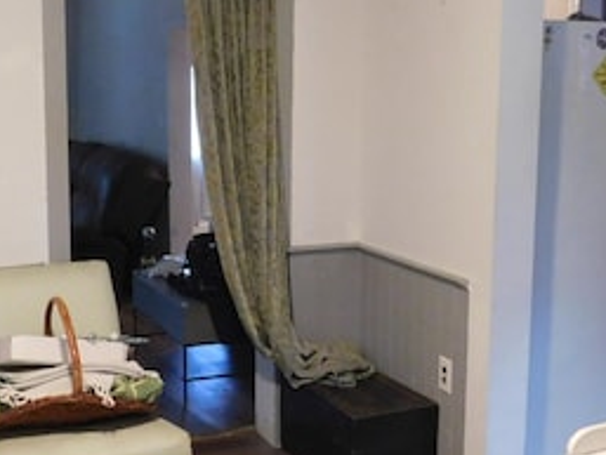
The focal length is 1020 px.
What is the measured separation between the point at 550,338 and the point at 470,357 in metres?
0.39

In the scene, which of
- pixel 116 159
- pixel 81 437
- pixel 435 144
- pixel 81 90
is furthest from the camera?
pixel 81 90

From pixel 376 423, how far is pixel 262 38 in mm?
1470

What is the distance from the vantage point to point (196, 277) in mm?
4354

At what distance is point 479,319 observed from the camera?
3412mm

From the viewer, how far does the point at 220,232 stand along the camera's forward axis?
3.83 m

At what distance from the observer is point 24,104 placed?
3526mm

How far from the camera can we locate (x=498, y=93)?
327cm

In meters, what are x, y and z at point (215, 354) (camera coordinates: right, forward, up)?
(-0.46, 5.34, -0.67)

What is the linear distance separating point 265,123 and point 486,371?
4.05 feet

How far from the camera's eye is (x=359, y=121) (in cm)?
409

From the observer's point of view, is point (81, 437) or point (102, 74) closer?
point (81, 437)

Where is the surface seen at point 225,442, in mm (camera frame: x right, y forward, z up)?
(-320, 4184, -883)

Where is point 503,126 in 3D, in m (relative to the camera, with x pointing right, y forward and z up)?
(0.65, 3.28, 0.33)

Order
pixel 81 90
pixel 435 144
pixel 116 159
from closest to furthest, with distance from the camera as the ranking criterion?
pixel 435 144
pixel 116 159
pixel 81 90

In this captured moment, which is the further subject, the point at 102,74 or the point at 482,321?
the point at 102,74

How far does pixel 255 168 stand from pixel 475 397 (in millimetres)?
1175

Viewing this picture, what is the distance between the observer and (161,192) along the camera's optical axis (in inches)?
248

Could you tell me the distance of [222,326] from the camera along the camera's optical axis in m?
4.33

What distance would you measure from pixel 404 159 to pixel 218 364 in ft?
6.10

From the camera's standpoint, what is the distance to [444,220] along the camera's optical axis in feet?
11.7

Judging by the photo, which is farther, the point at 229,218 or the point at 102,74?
the point at 102,74

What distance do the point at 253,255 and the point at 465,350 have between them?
2.97ft
